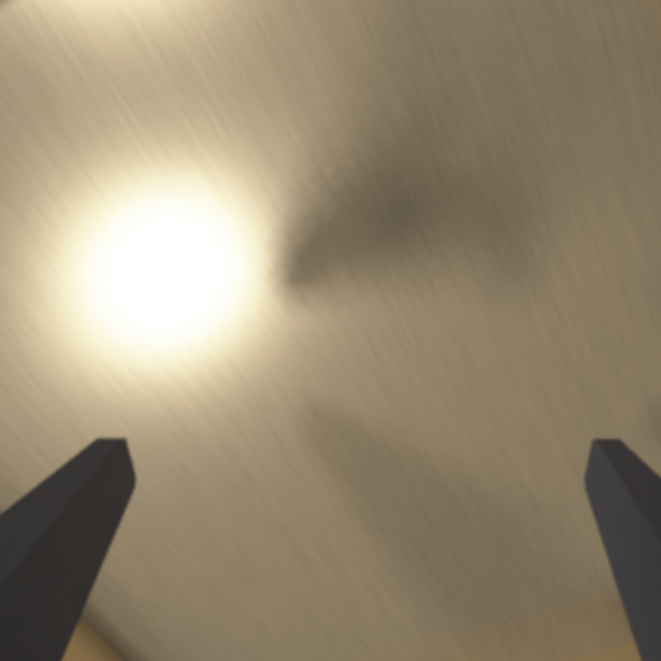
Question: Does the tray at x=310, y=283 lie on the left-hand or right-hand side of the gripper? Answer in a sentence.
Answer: Relative to the end effector, the tray at x=310, y=283 falls on the left.

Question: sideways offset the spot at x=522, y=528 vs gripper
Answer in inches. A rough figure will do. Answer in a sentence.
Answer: The off-center distance of the spot at x=522, y=528 from the gripper centerline is 2 in right.

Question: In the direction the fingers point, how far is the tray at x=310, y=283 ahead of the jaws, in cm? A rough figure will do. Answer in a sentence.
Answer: Projected onto the approach axis, the distance from the fingertips to the tray at x=310, y=283 comes to 5 cm.

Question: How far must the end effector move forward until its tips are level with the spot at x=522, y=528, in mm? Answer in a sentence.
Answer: Moving straight along its axis, the tool tip reaches the level of the spot at x=522, y=528 after 47 mm.

